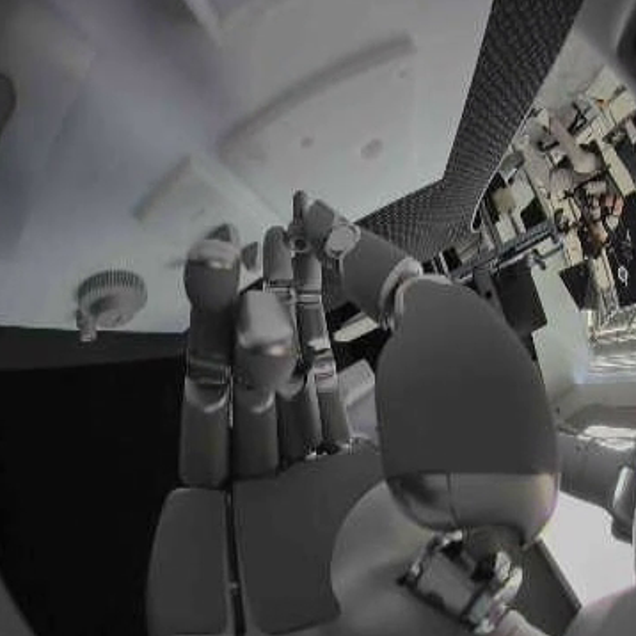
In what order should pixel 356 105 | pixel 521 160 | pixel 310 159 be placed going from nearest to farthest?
pixel 356 105 → pixel 310 159 → pixel 521 160

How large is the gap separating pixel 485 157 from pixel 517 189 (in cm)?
272.1

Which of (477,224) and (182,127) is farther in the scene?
(477,224)

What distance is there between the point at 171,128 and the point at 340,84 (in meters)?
0.083

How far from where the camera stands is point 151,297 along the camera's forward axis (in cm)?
20.8

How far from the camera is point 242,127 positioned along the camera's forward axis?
105mm

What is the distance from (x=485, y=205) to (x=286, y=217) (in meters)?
1.222

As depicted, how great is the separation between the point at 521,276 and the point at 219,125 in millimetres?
1344

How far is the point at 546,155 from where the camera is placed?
58.08 inches

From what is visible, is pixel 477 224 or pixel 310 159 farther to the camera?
pixel 477 224

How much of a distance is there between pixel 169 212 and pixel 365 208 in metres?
0.175

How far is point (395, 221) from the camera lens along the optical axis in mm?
296

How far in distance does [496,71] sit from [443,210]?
0.224m

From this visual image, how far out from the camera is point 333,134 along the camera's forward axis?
0.127 m

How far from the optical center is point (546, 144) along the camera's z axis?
1419 millimetres

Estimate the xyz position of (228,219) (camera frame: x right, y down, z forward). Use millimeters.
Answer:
(-66, -56, 163)

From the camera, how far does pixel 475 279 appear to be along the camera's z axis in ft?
3.246

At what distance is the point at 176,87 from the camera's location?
0.245 feet

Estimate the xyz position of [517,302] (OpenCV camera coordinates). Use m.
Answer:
(0.983, -0.057, 0.914)

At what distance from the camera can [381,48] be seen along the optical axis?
85mm

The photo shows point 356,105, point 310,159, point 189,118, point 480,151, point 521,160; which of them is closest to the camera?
point 189,118

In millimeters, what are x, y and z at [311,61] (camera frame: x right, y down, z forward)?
(-6, -93, 85)
